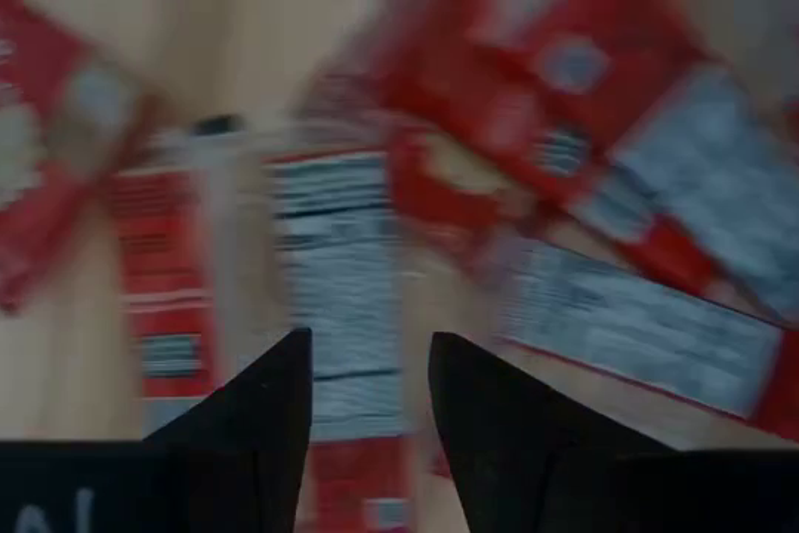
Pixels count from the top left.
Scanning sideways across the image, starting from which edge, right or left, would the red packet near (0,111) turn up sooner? Left
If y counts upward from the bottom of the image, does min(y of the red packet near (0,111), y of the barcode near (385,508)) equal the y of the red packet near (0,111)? No
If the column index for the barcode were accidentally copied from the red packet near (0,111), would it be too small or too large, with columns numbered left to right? Too small
